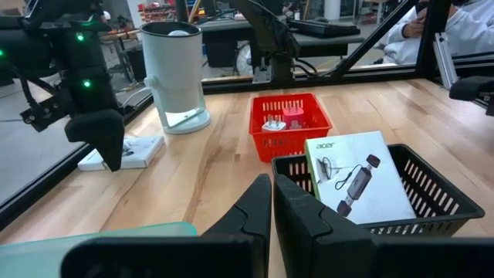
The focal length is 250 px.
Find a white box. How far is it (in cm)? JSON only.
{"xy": [359, 188], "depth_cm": 24.0}
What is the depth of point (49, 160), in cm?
215.6
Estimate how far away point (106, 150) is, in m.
0.353
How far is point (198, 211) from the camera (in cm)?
29.7
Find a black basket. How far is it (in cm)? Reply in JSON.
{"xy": [444, 208], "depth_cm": 22.1}
